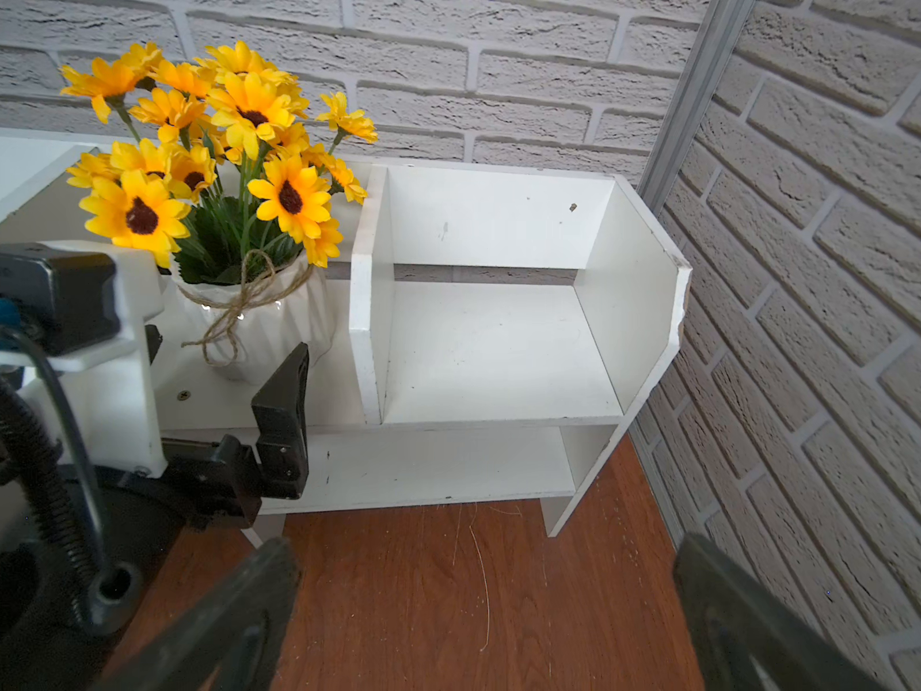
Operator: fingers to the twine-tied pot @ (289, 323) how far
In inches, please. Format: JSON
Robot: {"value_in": 8.3}
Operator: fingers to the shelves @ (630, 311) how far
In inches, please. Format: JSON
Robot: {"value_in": 9.2}
